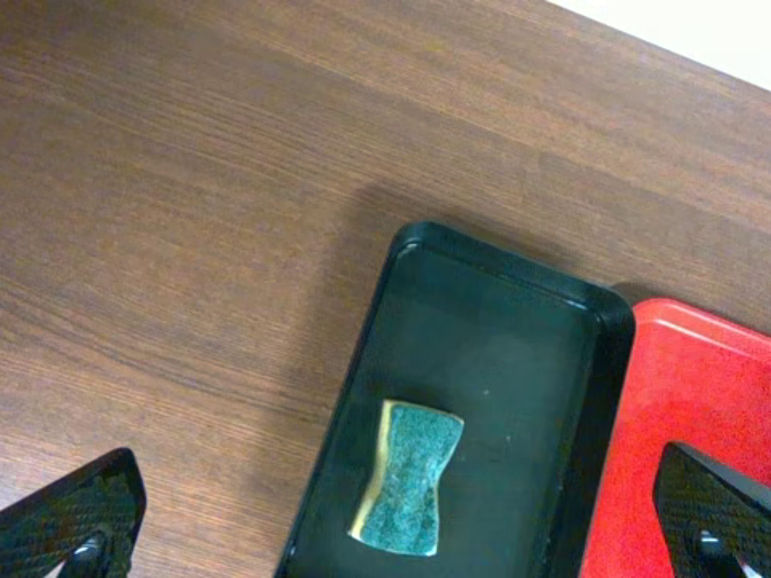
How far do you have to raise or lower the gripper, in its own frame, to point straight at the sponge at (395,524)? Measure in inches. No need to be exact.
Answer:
The up/down move of the end effector in its own frame that lines it up with the sponge at (395,524) is 8 inches down.
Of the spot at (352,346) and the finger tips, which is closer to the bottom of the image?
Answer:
The finger tips are closer to the bottom edge than the spot at (352,346).
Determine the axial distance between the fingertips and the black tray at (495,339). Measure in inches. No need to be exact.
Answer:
The approach-axis offset between the TCP and the black tray at (495,339) is 11 inches.
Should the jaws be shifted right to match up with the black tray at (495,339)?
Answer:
Yes.
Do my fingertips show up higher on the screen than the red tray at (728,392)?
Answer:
No.
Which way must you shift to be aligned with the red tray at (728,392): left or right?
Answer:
To reach the red tray at (728,392), the hand has to go right.
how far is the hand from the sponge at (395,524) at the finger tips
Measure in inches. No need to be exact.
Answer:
The distance separating the sponge at (395,524) from the fingertips is 11 inches.
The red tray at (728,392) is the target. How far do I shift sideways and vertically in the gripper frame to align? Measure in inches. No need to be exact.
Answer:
Aligning the claw with the red tray at (728,392) in gripper coordinates takes 10 inches to the right and 7 inches down.
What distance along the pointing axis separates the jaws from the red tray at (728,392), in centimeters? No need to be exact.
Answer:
The fingertips would come level with the red tray at (728,392) after a forward move of 27 centimeters.
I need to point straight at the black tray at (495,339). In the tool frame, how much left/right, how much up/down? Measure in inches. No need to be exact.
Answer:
Aligning the claw with the black tray at (495,339) in gripper coordinates takes 3 inches to the right and 5 inches down.
